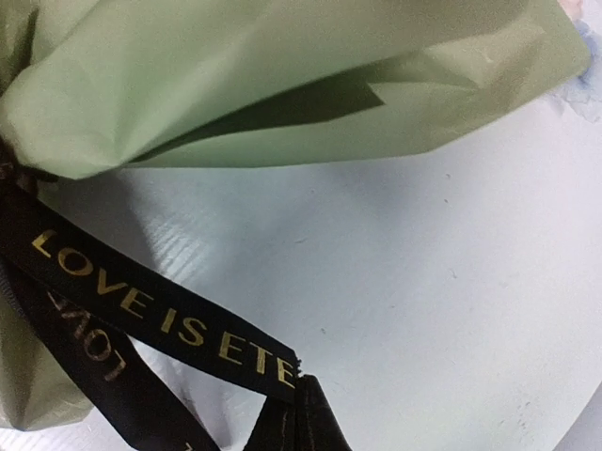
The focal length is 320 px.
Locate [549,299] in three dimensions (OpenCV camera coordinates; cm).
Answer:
(19.1, 5.5, 18.7)

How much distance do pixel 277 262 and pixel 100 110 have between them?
9.5 cm

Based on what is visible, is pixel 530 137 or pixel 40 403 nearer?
pixel 40 403

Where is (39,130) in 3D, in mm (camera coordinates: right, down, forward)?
(-64, -24, 62)

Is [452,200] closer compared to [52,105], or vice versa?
[52,105]

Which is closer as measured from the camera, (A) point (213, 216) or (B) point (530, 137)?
(A) point (213, 216)

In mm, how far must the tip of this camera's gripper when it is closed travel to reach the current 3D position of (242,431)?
77

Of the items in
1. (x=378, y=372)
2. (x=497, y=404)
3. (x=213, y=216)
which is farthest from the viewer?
(x=497, y=404)

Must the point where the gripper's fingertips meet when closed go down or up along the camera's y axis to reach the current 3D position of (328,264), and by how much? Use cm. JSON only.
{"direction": "up", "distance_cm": 3.4}

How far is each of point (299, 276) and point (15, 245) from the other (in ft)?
0.360

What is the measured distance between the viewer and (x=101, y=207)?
0.119m

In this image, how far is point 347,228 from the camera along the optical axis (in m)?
0.144

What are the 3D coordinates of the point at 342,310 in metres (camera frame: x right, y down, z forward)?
(0.023, 0.040, 0.147)

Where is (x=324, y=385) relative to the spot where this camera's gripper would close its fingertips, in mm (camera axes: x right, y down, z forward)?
(13, 29, 55)

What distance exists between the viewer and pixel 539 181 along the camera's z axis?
0.173 meters

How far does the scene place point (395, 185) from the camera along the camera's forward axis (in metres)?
0.148

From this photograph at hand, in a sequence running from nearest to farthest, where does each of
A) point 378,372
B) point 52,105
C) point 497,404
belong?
point 52,105
point 378,372
point 497,404

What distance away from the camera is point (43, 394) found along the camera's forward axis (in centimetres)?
7.4

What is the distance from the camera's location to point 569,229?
18.7 cm

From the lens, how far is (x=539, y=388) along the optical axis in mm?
197

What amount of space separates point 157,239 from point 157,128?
7.6 cm

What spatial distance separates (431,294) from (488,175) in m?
0.076

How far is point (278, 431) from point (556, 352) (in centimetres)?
26.9

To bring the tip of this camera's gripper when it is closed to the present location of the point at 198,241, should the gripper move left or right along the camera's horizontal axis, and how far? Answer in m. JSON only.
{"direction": "left", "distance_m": 0.042}

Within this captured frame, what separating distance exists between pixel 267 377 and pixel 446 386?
14.4 centimetres

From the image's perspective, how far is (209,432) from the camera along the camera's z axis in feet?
0.452

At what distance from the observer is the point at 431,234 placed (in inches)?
6.10
